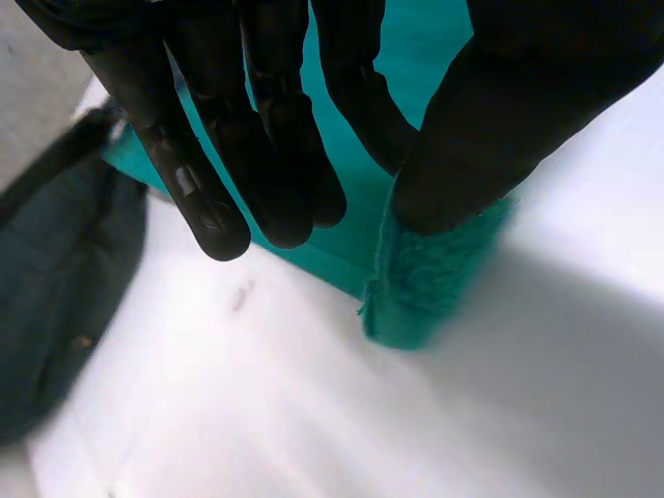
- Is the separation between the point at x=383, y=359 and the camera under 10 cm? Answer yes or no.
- no
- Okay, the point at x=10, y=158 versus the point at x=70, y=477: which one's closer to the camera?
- the point at x=70, y=477
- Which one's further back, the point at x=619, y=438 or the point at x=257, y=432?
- the point at x=257, y=432
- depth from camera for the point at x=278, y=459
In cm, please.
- approximately 23.8 cm
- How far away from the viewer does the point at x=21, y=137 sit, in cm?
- approximately 62.2 cm
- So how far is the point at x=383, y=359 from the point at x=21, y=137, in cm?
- approximately 68.8 cm
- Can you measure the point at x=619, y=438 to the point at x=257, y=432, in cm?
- approximately 18.7 cm
